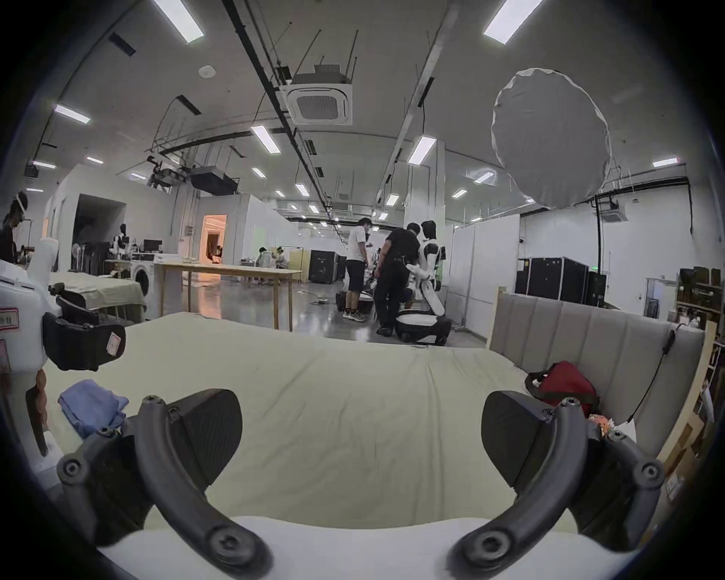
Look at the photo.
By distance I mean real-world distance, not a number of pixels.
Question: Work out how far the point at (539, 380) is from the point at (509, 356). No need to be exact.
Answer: Approximately 0.3 metres.

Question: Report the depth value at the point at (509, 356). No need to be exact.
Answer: Maybe 0.9 metres.

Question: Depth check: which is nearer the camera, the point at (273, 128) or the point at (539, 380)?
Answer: Pretty sure it's the point at (539, 380).

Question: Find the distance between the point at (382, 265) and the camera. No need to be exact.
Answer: Approximately 2.6 metres.

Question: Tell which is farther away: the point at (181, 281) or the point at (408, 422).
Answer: the point at (181, 281)

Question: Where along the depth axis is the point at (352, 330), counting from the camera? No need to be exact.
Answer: It's roughly 2.9 metres from the lens.

